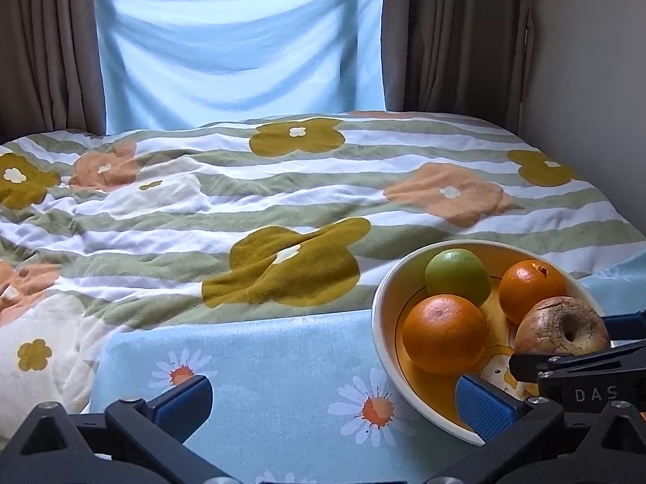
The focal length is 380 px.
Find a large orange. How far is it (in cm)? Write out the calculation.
Location: (445, 331)
Edges: (434, 372), (454, 295)
Span in the image = √((454 - 434)² + (372 - 295)²) = 80 px
True span ≈ 5.4 cm
Depth = focal length · true span / span in the image = 380 · 5.4 / 80 = 25.6 cm
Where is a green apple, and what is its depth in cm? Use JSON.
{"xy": [456, 271], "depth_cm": 27.7}
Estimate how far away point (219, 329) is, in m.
0.304
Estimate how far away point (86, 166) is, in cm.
94.2
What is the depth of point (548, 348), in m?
0.207
